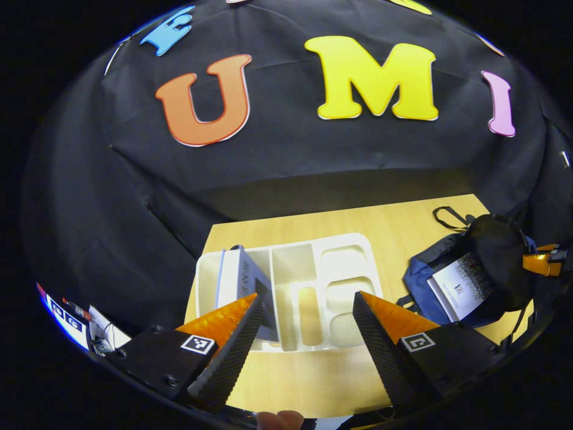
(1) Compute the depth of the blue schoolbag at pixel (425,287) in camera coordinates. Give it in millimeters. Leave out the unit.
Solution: 324
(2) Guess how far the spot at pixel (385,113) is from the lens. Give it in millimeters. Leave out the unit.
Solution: 384
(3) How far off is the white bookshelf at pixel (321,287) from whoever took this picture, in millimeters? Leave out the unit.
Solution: 263
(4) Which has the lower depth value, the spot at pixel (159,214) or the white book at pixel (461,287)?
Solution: white book at pixel (461,287)
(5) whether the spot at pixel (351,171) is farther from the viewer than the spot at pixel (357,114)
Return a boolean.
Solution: True
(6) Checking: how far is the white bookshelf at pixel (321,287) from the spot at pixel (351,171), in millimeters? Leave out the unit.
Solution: 400
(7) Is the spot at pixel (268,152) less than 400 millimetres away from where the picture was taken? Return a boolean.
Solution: False
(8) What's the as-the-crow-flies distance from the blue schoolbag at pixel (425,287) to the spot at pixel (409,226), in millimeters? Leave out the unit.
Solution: 248
